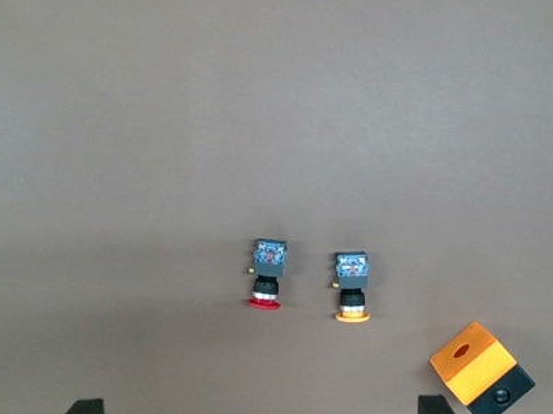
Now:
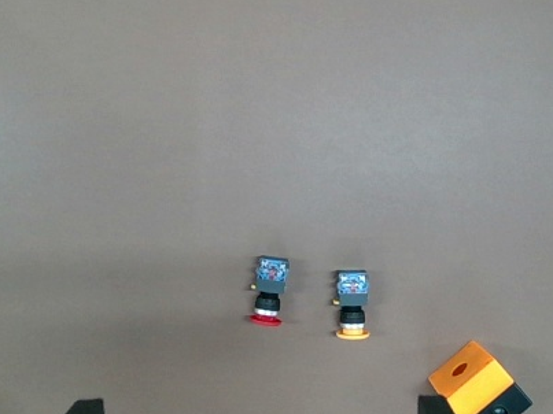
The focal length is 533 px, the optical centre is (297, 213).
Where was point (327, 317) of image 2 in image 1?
[326, 300]
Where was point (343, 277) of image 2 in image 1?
[342, 259]
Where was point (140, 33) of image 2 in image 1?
[130, 11]
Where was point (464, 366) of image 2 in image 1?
[466, 348]
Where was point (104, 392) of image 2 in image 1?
[104, 380]
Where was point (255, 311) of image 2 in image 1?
[254, 295]
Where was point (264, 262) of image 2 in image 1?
[261, 245]
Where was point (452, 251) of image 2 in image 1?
[453, 231]
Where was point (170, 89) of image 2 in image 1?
[162, 69]
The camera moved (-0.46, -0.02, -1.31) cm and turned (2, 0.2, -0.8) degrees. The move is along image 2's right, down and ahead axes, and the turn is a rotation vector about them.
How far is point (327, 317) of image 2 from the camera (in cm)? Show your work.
Same point in image 1: (326, 300)
Lens distortion: small
Corrected for the turn = (326, 300) rotated by (-2, -0.2, 0.8) degrees = (323, 320)
Shift in x = 323 - 327 = -4 px, too small to triangulate
Estimated depth ~ 62.8 cm
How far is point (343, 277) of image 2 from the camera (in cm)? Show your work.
Same point in image 1: (342, 259)
Lens distortion: small
Corrected for the turn = (342, 259) rotated by (-2, -0.2, 0.8) degrees = (340, 278)
Shift in x = 340 - 343 = -3 px, too small to triangulate
Estimated depth ~ 60.1 cm
